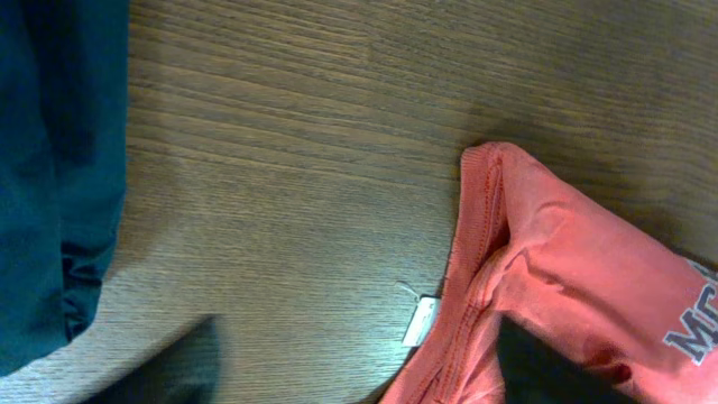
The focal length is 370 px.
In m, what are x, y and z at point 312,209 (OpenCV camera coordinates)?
(-0.023, 0.003, 0.169)

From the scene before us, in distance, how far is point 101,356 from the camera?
17.0 cm

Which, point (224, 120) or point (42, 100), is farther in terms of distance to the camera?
point (224, 120)

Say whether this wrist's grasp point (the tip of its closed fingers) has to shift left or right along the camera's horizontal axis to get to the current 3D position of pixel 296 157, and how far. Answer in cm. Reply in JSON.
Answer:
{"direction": "left", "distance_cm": 2.7}

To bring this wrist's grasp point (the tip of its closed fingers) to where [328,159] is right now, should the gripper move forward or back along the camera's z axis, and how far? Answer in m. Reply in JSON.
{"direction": "forward", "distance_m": 0.068}

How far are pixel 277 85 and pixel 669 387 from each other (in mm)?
317

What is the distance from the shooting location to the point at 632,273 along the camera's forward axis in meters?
0.200

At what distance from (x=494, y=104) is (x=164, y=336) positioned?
192 mm

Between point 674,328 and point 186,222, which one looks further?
point 674,328

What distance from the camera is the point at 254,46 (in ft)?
0.466

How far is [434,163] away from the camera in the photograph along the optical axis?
6.86 inches

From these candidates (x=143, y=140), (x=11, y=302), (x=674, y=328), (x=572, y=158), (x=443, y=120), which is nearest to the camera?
(x=11, y=302)

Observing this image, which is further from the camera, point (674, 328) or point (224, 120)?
point (674, 328)

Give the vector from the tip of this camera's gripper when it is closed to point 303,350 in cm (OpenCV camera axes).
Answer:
(-3.0, 4.5, 9.8)

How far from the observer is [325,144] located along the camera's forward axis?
0.526ft

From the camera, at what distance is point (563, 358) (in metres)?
0.067

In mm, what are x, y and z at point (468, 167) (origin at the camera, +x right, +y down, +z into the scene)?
(52, -17, 177)

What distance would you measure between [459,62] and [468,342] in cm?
14.2

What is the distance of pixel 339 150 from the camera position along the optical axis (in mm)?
163

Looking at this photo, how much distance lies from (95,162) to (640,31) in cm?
24.3

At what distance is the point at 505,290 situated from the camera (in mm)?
194

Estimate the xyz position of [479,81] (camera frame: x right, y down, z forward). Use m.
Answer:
(0.054, -0.055, 0.166)

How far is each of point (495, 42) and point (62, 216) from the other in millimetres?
183

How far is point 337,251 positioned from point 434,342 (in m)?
0.080

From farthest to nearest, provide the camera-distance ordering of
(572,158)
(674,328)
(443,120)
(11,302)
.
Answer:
(674,328) → (572,158) → (443,120) → (11,302)

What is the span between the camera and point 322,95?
153mm

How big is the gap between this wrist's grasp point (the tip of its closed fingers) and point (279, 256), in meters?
0.087
